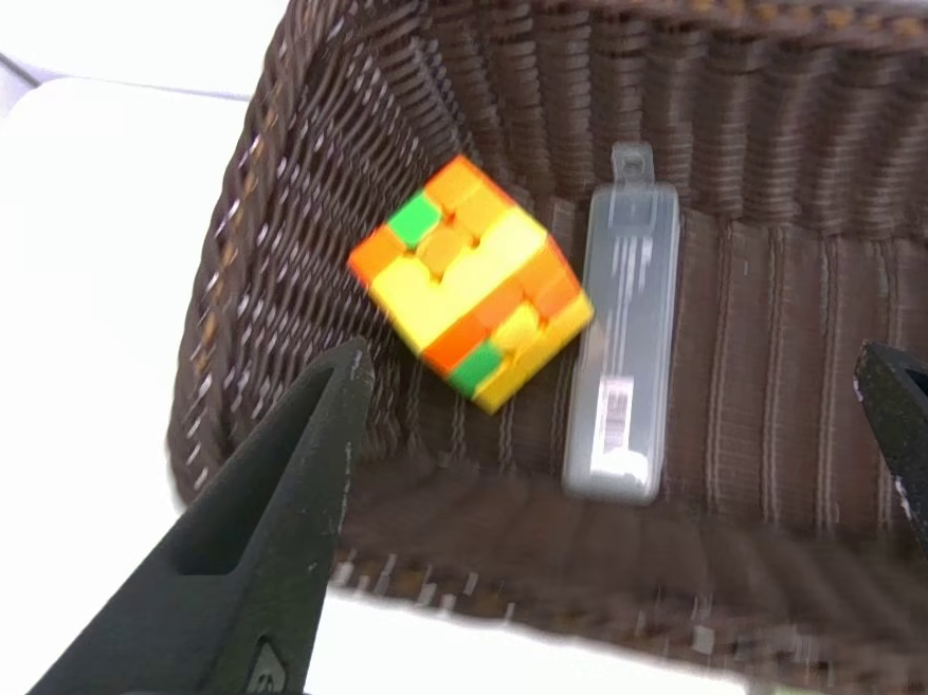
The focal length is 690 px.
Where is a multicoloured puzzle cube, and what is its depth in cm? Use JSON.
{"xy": [471, 280], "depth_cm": 22.8}
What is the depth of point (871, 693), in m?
0.173
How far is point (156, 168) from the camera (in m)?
0.350
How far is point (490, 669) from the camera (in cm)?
27.6
